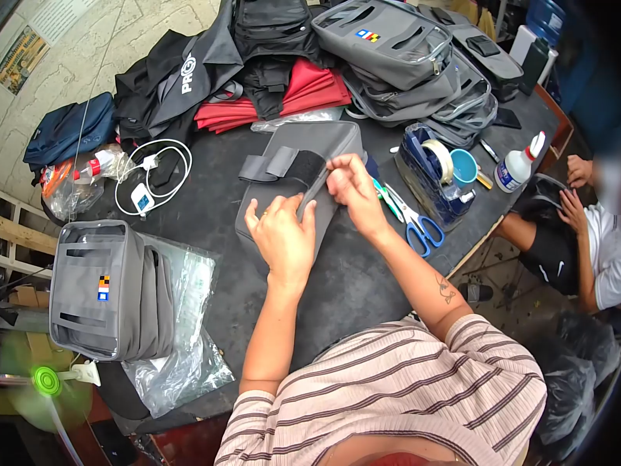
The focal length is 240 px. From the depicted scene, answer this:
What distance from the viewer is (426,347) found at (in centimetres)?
23.0

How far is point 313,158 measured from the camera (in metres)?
0.325

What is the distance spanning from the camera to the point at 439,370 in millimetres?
192

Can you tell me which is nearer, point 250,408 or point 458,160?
point 250,408

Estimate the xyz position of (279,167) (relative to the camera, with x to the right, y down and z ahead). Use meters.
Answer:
(-0.045, -0.097, 0.342)

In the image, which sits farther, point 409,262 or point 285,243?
point 409,262

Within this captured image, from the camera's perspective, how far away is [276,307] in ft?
0.990

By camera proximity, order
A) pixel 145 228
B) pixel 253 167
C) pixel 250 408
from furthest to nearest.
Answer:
1. pixel 145 228
2. pixel 253 167
3. pixel 250 408

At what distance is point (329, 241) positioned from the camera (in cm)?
49.6

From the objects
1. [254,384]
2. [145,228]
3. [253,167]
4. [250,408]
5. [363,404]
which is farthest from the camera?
[145,228]

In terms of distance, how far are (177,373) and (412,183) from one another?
0.689 m

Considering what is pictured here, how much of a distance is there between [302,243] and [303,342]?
0.857 ft

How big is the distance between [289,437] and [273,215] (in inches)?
10.02

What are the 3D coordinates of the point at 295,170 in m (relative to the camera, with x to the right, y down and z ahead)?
(-0.020, -0.087, 0.325)

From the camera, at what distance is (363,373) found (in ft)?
0.786

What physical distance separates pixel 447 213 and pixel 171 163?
72.8 centimetres

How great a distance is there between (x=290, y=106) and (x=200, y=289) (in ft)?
1.604

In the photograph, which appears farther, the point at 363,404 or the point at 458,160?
the point at 458,160

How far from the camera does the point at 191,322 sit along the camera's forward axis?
46.3cm

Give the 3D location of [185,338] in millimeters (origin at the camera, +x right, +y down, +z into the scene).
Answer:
(-275, 243, 449)

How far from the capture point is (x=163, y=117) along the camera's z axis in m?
0.505

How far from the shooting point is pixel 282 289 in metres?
0.295

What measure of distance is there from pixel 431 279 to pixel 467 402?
0.681 feet
